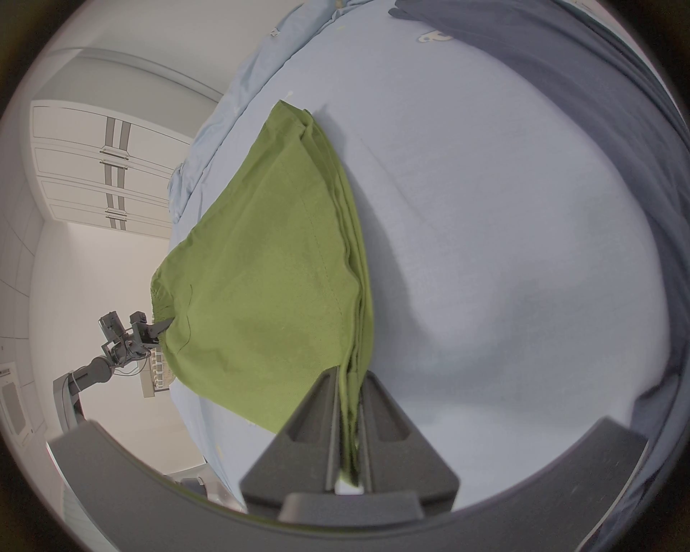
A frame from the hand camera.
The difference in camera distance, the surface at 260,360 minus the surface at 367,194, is 25mm.
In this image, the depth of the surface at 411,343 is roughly 82mm.
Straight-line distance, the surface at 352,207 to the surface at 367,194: 13mm.
